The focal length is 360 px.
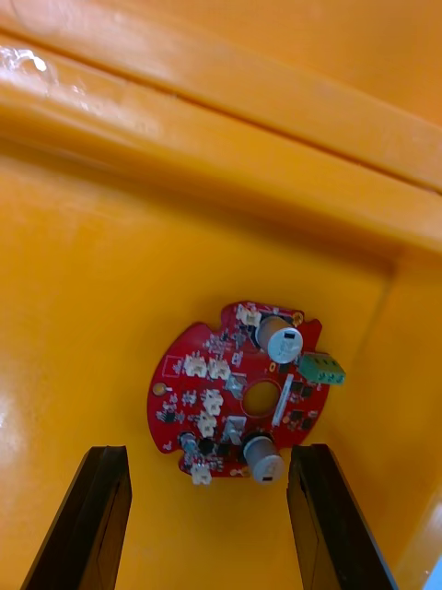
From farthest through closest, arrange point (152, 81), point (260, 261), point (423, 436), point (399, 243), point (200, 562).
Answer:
point (200, 562) > point (260, 261) > point (423, 436) > point (399, 243) > point (152, 81)

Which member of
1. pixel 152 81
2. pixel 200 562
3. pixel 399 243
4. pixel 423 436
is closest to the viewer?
pixel 152 81

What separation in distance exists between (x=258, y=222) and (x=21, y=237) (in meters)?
0.101

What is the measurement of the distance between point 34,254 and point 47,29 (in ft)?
0.305

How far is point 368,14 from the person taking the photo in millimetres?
145

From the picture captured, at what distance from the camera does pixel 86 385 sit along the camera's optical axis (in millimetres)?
169

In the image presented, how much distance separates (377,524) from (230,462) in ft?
0.223

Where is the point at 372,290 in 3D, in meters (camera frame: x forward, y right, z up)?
(0.175, 0.078, -0.002)

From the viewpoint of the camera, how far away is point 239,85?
0.088 metres

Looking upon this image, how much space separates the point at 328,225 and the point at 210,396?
92mm

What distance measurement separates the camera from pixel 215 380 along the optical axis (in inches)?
6.43

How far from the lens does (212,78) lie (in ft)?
0.284

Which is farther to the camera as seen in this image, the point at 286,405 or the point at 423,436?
the point at 286,405

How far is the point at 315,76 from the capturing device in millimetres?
89

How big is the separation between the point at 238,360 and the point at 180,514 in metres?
0.098

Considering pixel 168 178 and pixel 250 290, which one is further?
pixel 250 290

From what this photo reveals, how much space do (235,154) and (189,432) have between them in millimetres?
128

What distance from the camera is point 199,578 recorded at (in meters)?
0.206

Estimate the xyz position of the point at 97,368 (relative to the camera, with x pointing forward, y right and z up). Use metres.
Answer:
(0.168, -0.053, -0.038)

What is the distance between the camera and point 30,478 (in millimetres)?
178

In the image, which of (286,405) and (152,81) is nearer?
(152,81)

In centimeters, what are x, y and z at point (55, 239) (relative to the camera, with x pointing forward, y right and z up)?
(15.2, -6.6, 2.0)

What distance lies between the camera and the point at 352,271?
0.171 m
